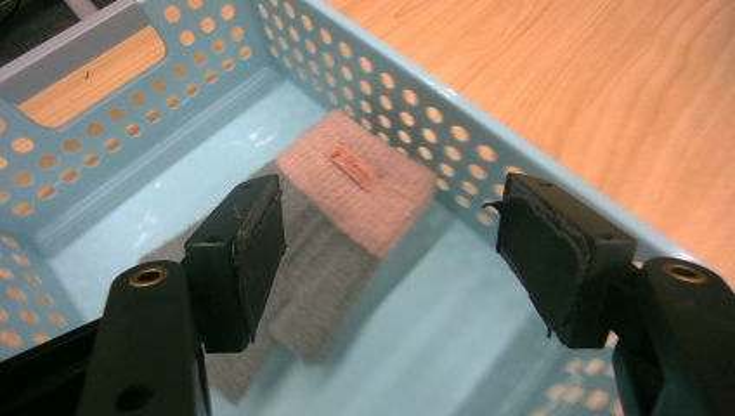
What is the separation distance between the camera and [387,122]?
214 mm

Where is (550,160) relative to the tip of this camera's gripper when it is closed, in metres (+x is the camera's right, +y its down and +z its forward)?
(0.067, -0.014, 0.039)

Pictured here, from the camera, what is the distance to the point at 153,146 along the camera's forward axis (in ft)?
0.829

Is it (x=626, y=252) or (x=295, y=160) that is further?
(x=295, y=160)

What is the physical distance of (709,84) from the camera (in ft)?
0.859

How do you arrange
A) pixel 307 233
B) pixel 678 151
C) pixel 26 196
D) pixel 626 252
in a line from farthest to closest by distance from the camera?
pixel 678 151 → pixel 26 196 → pixel 307 233 → pixel 626 252

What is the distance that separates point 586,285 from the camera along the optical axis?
7.3cm

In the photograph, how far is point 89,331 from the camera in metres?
0.064

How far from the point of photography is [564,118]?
255mm

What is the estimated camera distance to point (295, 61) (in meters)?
0.246

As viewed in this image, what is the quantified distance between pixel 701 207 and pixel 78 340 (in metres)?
0.298

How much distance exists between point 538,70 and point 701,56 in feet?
0.392

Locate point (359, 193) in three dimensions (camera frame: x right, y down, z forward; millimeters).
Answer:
(-4, -8, 189)

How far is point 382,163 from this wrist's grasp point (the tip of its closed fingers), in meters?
0.088

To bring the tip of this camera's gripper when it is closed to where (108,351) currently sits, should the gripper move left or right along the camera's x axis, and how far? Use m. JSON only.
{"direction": "left", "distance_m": 0.042}

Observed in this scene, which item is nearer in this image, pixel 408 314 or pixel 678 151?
pixel 408 314

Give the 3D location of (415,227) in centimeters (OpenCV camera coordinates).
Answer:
(2.8, 1.2, 22.5)

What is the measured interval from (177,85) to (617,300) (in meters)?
0.256

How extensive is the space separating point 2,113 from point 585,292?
10.07 inches

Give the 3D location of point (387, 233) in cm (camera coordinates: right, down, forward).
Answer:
(0.9, 1.2, 18.1)

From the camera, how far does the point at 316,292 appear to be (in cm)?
18.1

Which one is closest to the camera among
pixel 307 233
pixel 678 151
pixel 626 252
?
pixel 626 252

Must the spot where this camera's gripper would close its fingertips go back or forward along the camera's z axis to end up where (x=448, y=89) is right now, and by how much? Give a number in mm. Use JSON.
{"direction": "forward", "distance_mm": 55}

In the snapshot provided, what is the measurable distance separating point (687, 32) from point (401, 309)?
302 mm

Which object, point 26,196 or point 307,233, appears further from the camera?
point 26,196

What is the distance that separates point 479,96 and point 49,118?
31.0cm

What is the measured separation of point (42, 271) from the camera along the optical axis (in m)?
0.214
